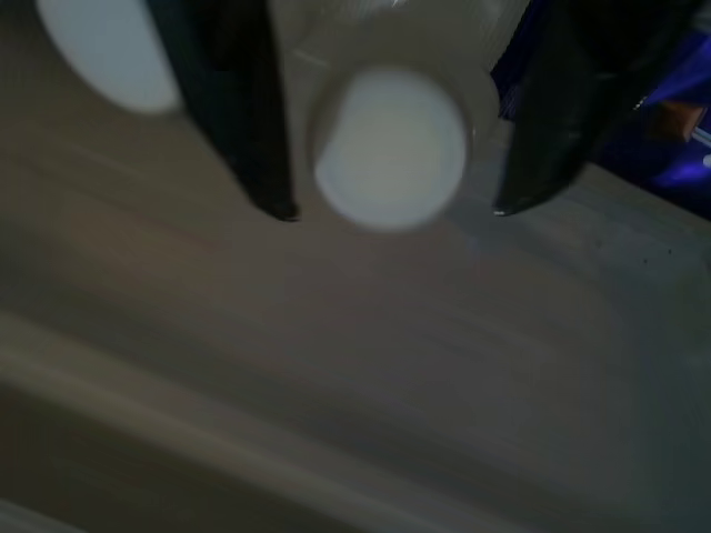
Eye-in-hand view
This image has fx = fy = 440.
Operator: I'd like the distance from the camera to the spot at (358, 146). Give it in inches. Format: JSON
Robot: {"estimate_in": 3.4}
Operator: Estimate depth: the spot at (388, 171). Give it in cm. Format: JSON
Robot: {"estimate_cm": 8.7}
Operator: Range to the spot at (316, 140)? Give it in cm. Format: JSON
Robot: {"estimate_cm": 9.1}
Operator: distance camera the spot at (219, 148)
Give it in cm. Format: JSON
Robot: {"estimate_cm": 7.6}
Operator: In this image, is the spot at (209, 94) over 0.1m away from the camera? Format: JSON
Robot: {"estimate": false}
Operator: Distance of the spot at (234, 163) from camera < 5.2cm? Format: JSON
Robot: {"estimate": false}
